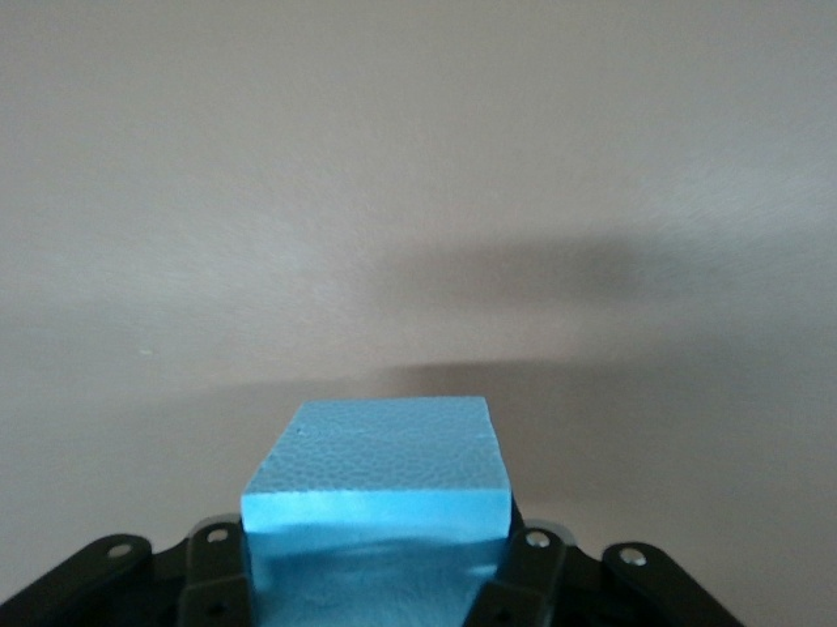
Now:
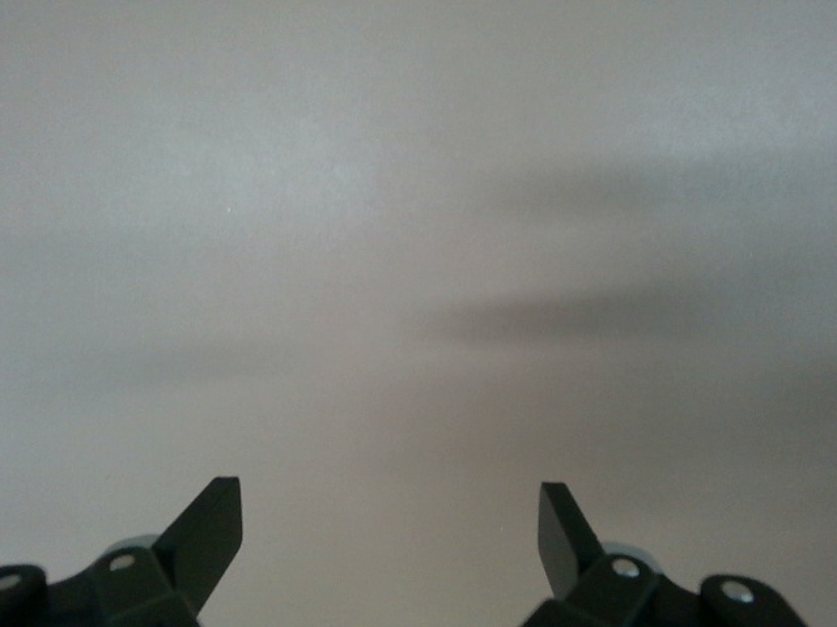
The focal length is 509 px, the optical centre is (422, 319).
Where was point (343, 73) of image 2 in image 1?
[327, 147]
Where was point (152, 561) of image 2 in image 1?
on the gripper
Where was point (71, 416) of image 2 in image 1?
out of view
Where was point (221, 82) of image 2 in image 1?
[138, 161]
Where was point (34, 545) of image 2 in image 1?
out of view
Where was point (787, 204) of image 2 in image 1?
out of view
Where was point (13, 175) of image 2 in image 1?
out of view
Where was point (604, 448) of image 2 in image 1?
out of view
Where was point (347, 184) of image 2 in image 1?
[331, 313]
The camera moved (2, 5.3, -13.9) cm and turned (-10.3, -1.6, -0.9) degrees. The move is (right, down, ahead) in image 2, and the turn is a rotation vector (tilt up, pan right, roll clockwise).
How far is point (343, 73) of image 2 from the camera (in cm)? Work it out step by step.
In image 1: (327, 147)
Lens distortion: small
Without the rotation = (327, 147) rotated by (10.3, 1.6, 0.9) degrees = (338, 37)
Shift in y = 37 - 73 = -36 px
Pixels from centre = 37 - 319 = -282 px
Depth = (focal length · move down - pixels from centre · move ahead) / shift = (509 · 5.3 - (-282) · (-13.9)) / (-36) = (2697.7 - 3919.8) / (-36) = -1222.1 / (-36) = 33.9 cm
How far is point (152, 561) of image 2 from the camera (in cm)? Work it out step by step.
In image 1: it moves with the camera, so can't triangulate
Estimated depth ≈ 10.5 cm
